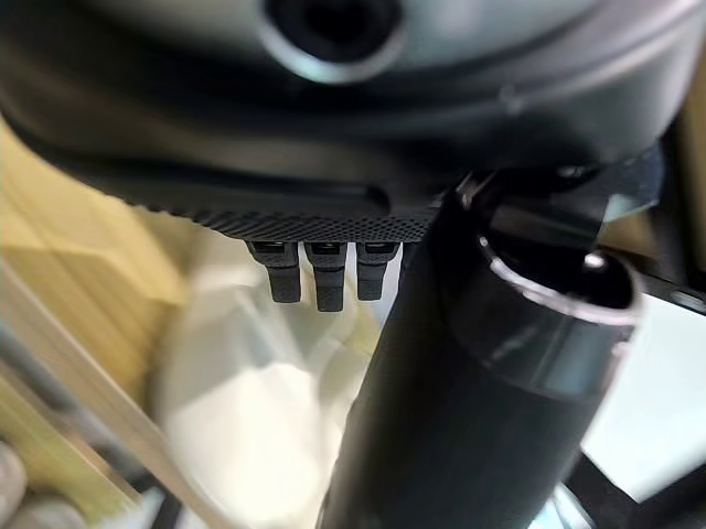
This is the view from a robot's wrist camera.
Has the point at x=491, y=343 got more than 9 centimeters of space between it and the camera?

No.

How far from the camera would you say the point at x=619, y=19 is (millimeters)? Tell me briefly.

The point at x=619, y=19 appears at a camera distance of 40 millimeters.

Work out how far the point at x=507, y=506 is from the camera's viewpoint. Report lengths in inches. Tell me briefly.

Seen from the camera, the point at x=507, y=506 lies at a depth of 2.5 inches.

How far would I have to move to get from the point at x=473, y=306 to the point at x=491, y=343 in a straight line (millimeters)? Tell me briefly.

A string stretched from the point at x=473, y=306 to the point at x=491, y=343 would measure 6 millimeters.

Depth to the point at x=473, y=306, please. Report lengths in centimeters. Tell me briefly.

The point at x=473, y=306 lies at roughly 5.4 centimeters from the camera.

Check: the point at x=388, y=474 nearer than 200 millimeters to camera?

Yes.

